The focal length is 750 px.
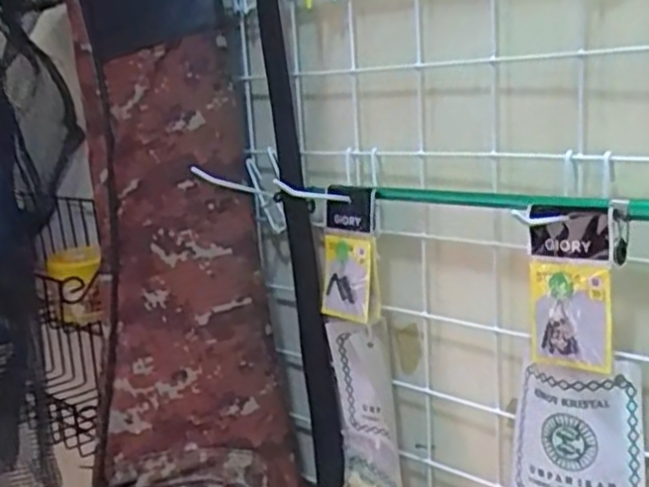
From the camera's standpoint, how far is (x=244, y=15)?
622mm

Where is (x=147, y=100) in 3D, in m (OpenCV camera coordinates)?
(-0.137, -0.111, 0.586)

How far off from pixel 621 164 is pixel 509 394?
0.181 meters

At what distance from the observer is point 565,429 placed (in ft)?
1.493

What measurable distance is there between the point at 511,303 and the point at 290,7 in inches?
11.26

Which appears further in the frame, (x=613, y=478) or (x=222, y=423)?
(x=222, y=423)

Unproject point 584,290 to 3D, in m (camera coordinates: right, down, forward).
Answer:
(0.148, 0.027, 0.421)

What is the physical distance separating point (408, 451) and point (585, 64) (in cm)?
31.7

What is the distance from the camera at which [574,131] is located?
44.3cm

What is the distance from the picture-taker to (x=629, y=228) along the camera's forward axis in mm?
413

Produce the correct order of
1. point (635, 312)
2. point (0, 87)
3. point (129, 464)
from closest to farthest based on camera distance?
point (635, 312), point (129, 464), point (0, 87)

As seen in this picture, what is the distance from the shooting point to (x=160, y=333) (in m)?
0.592

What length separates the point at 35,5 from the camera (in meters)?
0.788

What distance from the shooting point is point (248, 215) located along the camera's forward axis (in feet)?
1.927

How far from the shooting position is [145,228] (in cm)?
58.6

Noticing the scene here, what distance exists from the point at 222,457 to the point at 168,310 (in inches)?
4.88

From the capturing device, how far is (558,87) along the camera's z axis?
0.448 metres

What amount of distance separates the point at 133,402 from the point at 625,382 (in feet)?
1.244

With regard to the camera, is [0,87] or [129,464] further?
[0,87]

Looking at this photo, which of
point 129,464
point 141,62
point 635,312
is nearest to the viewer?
point 635,312

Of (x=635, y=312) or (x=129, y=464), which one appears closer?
(x=635, y=312)

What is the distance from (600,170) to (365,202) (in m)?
0.167

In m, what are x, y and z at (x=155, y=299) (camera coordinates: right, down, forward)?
(-0.133, 0.044, 0.594)
